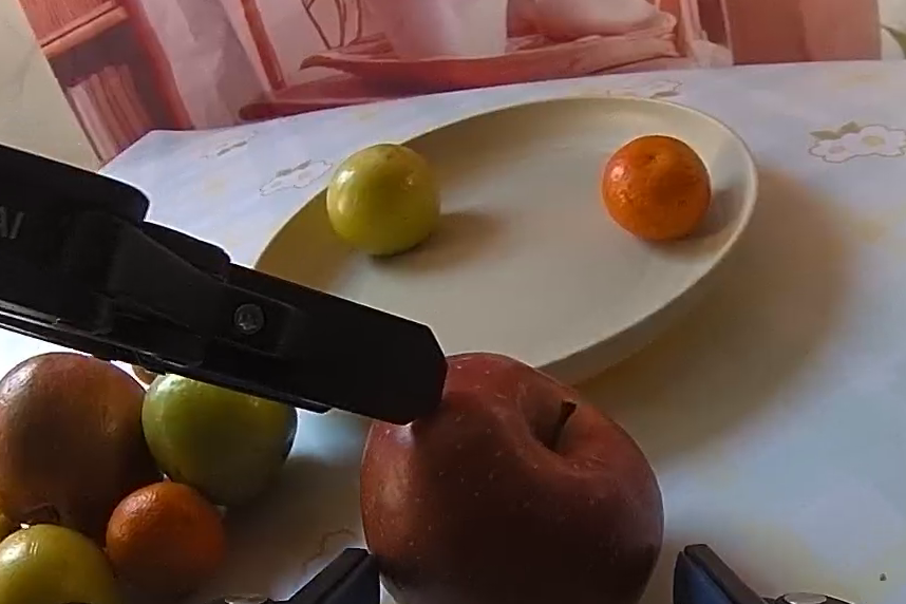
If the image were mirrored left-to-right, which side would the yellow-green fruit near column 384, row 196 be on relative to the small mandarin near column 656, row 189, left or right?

right

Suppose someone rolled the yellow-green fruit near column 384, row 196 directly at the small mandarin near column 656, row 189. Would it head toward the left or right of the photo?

right

